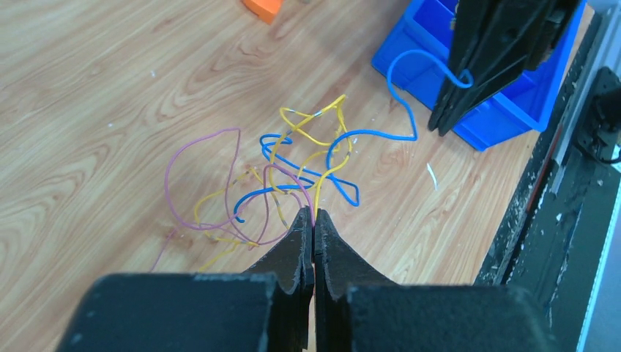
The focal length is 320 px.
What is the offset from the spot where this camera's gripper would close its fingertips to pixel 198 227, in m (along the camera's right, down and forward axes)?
(-0.105, 0.027, 0.136)

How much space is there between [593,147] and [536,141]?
10.7cm

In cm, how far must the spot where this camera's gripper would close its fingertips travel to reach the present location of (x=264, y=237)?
16.4

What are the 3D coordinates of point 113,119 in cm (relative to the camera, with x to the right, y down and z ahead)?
(-18.5, -5.4, 28.5)

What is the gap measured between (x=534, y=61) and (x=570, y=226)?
1.045 ft

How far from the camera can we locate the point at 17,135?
25.9cm

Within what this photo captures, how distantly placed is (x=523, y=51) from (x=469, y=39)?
4.3 centimetres

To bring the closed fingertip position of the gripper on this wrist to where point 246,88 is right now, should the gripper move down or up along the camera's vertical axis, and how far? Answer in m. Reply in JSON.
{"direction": "up", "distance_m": 0.113}

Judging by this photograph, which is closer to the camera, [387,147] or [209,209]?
[209,209]

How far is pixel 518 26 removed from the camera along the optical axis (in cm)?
19.0

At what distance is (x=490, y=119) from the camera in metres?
0.364

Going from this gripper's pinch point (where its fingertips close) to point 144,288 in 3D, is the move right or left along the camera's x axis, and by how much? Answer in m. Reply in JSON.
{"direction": "left", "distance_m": 0.017}

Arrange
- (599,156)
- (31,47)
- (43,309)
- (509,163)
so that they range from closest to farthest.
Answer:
1. (43,309)
2. (31,47)
3. (509,163)
4. (599,156)

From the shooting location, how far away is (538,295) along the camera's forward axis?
1.267ft

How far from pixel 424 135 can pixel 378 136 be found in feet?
0.214

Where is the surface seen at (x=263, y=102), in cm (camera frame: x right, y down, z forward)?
(-5.6, -8.1, 33.7)

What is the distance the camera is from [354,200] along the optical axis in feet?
1.123

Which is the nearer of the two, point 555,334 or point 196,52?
point 196,52

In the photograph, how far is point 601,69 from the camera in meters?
0.551

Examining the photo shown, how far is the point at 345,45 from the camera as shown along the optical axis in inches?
15.40

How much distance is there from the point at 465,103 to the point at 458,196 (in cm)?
18.8

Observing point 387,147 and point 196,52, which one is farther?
point 387,147

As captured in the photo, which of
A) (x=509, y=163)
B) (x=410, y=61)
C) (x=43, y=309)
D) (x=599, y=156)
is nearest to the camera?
(x=43, y=309)

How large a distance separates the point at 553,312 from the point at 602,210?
0.189 m

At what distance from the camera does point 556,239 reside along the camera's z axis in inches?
16.47

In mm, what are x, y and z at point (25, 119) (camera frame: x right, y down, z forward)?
(-244, -50, 264)

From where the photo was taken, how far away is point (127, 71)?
0.984ft
